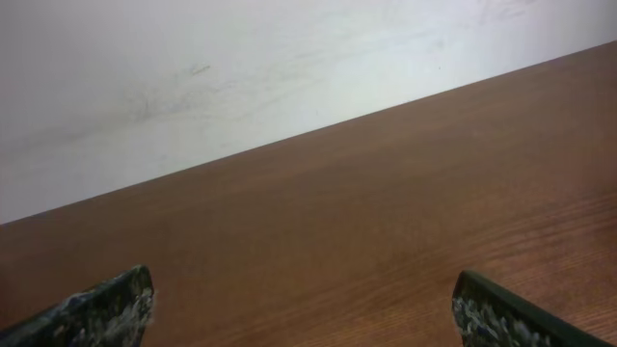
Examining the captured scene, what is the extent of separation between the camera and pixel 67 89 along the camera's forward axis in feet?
1.690

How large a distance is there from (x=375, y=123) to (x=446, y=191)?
0.816 feet

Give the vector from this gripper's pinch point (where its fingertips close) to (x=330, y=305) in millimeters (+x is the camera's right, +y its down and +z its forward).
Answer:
(20, 86, 191)

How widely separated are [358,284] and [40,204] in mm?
639

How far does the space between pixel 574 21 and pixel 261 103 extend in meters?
0.665

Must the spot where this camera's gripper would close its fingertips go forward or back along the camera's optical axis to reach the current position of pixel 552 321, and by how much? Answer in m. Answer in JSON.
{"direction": "back", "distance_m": 0.032}

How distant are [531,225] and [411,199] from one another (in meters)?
0.125

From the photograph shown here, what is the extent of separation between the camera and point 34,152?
55.0 cm

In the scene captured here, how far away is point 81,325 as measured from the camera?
0.065 m

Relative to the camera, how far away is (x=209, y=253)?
1.267ft

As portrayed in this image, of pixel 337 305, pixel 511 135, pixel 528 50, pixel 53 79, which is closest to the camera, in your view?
pixel 337 305

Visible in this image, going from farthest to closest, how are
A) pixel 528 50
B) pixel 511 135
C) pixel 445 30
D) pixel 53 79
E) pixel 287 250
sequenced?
pixel 528 50 > pixel 445 30 > pixel 53 79 > pixel 511 135 > pixel 287 250

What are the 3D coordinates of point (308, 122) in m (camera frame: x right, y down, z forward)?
(-0.001, -0.103, 0.630)

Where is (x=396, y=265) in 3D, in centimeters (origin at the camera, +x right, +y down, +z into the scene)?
(8.6, 9.0, 30.7)

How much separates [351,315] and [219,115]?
17.47 inches

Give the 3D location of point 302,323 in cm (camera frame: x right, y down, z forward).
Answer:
(-0.6, 13.2, 27.6)

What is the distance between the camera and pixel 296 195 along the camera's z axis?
1.487ft

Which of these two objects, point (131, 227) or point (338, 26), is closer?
point (131, 227)

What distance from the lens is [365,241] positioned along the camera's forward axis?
343 mm

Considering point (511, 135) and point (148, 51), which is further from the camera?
point (148, 51)

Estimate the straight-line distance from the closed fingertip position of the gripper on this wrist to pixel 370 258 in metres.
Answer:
0.241

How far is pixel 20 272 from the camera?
0.448 metres

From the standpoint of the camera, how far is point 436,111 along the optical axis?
58.3 cm

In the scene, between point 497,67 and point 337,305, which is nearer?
point 337,305

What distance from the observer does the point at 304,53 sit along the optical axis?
56.6 cm

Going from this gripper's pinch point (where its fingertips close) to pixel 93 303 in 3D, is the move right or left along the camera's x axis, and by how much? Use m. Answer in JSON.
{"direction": "left", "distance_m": 0.047}

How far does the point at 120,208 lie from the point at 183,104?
214 mm
